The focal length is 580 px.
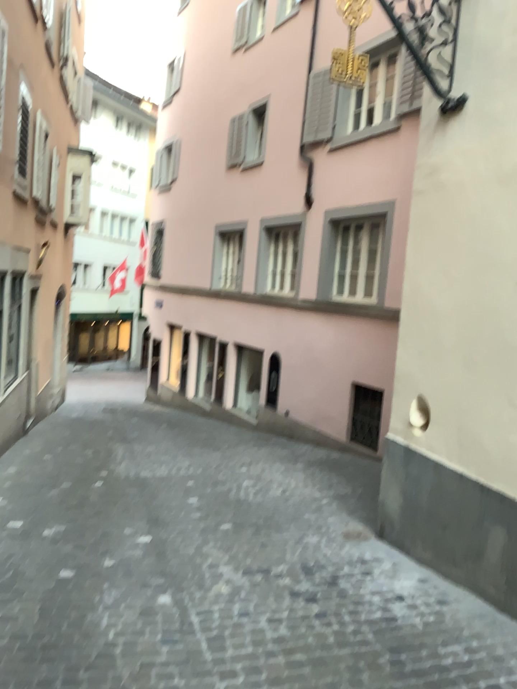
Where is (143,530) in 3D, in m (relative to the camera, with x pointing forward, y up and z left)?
(4.80, -1.57, 0.98)

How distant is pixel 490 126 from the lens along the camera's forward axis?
3824 millimetres

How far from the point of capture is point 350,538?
15.6 ft

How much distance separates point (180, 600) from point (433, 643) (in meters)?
1.52

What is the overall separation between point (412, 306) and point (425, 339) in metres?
0.32

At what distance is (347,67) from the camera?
4133mm

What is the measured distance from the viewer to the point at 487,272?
150 inches

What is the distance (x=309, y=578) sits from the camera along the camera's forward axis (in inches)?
156

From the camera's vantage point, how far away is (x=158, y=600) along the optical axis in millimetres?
3596

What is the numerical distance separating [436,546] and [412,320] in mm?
1732

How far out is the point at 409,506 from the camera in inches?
178

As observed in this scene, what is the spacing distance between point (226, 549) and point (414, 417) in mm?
1792

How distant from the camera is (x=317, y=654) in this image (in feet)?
9.87

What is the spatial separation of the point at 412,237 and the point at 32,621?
3737 mm

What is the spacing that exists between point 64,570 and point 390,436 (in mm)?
2709

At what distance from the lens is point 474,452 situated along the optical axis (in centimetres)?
389

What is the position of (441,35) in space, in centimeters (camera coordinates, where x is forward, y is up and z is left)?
(423, 227, -134)

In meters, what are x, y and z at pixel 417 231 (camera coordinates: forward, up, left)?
(4.57, 0.88, -1.26)
